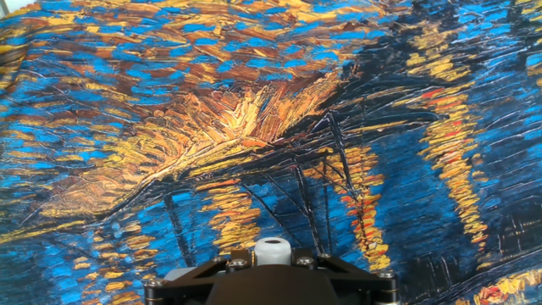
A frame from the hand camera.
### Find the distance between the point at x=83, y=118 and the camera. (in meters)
0.410 meters

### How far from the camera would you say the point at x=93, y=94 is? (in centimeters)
40.8 centimeters

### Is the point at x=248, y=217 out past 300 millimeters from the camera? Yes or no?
Yes

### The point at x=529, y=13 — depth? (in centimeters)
40.3 centimeters

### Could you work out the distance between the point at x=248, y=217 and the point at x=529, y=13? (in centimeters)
37.1 centimeters

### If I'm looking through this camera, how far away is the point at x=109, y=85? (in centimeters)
40.7 centimeters

